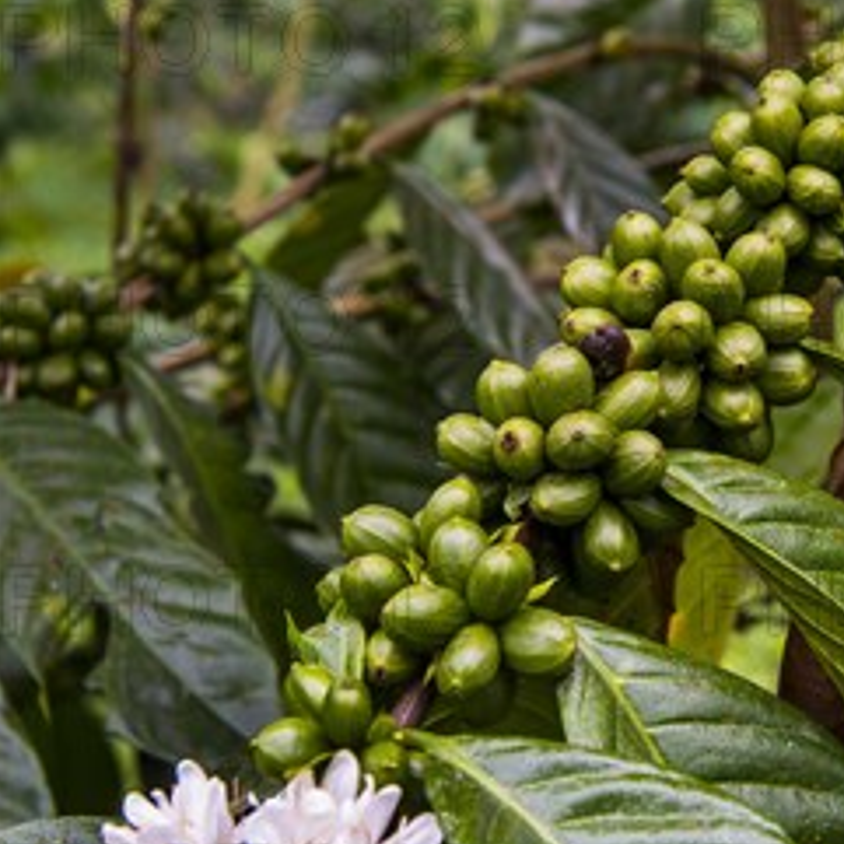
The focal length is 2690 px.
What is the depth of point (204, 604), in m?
0.668
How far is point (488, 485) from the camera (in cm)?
53.2
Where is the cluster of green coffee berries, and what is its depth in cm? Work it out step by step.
Position in the image: (418, 632)
Opposite edges: (267, 772), (520, 530)
Apparent size = √((520 − 267)² + (772 − 530)²) = 350 px
Physical size ≈ 6.4 cm
Depth = focal length × physical size / apparent size = 2690 × 6.4 / 350 = 49.2 cm
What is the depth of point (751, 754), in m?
0.495
